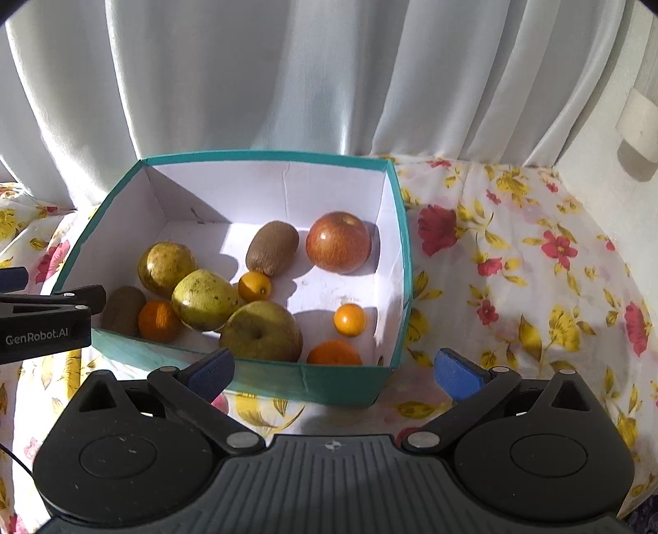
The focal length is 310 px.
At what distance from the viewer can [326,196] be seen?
1.023 feet

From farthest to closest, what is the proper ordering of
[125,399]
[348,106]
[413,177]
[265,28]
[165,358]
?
[413,177], [348,106], [265,28], [165,358], [125,399]

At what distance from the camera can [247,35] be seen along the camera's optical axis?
254 mm

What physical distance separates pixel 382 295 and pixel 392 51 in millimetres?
289

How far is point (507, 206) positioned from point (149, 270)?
0.465 metres

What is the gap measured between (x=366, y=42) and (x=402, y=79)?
72 millimetres

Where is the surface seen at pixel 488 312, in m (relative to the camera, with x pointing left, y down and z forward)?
(-0.164, 0.037, 0.295)

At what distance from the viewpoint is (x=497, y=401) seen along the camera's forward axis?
68 mm

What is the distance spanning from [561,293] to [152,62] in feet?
1.842

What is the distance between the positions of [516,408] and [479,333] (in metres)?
0.227

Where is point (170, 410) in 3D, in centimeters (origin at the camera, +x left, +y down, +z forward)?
(4.3, 3.5, 6.7)

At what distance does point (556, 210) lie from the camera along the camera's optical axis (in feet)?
1.326

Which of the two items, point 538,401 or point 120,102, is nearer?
point 538,401

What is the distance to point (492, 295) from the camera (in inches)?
12.08

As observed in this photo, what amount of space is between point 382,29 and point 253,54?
0.496 feet

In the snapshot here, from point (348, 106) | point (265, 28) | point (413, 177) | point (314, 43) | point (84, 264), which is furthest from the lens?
point (413, 177)

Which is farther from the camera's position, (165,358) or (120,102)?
(120,102)

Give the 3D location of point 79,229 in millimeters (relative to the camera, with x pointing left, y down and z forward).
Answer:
(401, -76, 358)

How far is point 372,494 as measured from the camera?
0.042 meters

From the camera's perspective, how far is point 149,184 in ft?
0.999

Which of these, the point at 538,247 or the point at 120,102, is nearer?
the point at 120,102

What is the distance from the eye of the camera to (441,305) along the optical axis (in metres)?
0.299

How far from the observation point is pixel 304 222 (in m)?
0.348
